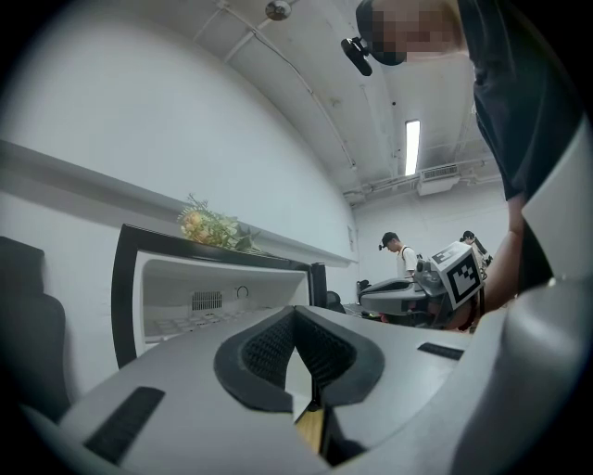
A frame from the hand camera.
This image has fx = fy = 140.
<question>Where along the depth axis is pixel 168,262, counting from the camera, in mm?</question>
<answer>116 mm</answer>
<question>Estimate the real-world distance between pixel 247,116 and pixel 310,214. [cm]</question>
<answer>111.3 cm</answer>
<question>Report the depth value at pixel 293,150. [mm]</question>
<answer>1454 mm</answer>
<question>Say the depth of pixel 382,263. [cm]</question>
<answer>287.7 cm</answer>
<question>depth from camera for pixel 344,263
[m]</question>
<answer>2.392 m</answer>
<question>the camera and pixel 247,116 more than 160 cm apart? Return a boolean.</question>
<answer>False</answer>
